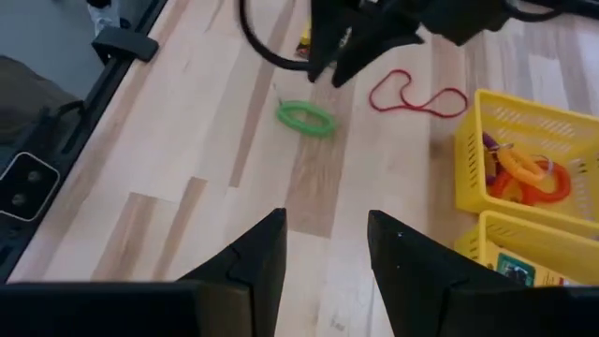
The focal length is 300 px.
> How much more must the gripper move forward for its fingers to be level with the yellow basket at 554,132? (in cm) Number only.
20.1
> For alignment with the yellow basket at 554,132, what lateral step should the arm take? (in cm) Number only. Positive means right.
24.5
